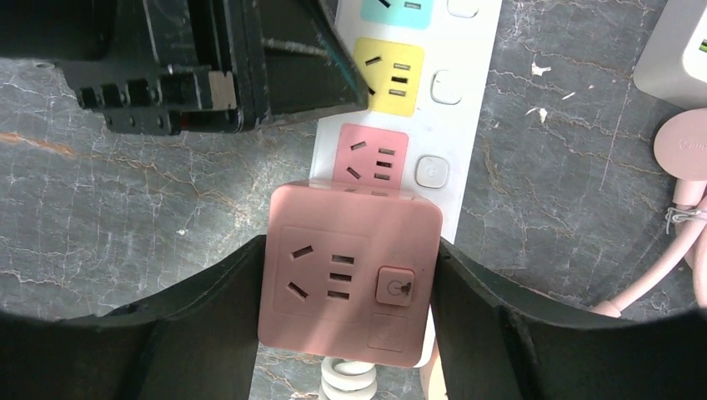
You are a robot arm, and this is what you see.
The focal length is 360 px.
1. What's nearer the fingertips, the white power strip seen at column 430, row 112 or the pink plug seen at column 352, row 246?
The pink plug
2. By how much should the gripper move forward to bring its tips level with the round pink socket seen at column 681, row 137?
Approx. 2.4 inches
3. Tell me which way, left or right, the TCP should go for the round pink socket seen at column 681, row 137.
Right
